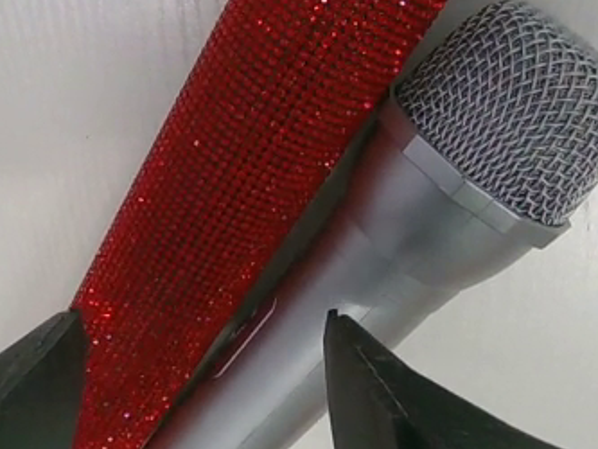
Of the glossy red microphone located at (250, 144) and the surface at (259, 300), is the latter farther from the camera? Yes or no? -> yes
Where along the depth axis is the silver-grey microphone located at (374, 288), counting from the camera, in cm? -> Roughly 16.1 cm from the viewpoint.
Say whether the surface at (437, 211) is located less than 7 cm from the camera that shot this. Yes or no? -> no
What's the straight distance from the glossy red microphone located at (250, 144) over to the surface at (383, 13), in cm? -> It comes to 3.6 cm.
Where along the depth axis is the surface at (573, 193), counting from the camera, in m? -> Roughly 0.145 m from the viewpoint.
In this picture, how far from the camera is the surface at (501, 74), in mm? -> The camera is 137 mm from the surface at (501, 74).
